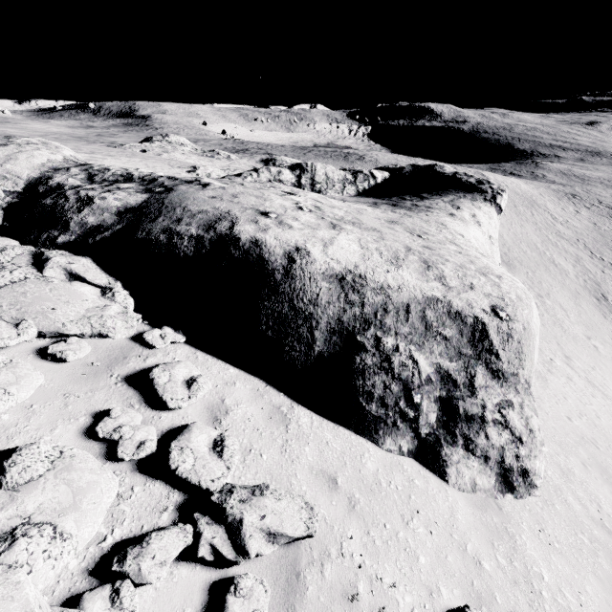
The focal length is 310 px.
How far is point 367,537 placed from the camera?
13.9 feet

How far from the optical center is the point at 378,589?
375 cm

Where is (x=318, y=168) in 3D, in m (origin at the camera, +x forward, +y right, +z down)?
(19.92, 0.84, -8.93)

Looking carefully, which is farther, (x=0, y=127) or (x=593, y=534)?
(x=0, y=127)

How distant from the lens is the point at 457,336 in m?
6.61

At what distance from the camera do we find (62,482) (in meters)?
3.23

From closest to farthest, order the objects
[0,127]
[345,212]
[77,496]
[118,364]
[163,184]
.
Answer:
[77,496] < [118,364] < [163,184] < [345,212] < [0,127]

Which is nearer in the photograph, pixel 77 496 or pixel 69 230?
pixel 77 496

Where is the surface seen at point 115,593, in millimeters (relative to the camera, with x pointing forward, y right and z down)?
(2826, -1762, 2654)

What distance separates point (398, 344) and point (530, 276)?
32345 millimetres

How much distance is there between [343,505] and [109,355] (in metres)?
4.55

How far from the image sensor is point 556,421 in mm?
9992

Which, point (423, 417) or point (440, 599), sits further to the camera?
point (423, 417)

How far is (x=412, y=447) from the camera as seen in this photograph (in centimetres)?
588

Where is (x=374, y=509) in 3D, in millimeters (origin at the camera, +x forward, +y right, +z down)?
(4641, 1037, 3082)

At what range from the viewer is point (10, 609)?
92.3 inches

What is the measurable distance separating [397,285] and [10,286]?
725 cm

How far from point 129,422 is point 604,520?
9.55 m

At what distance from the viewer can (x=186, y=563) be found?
3.30m

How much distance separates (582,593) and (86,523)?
707 cm

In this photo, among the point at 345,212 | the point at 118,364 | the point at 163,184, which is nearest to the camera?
the point at 118,364

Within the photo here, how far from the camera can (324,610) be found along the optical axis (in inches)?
133

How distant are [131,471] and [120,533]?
0.69m
